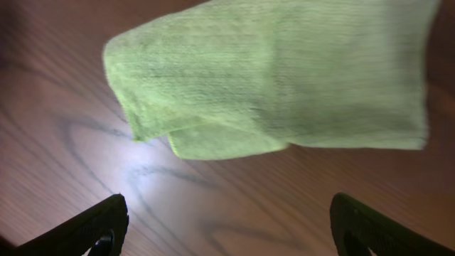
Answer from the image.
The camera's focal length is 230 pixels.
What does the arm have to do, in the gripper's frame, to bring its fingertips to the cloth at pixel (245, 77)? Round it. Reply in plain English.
1 inch to the right, 1 inch up and 6 inches forward, relative to the hand.
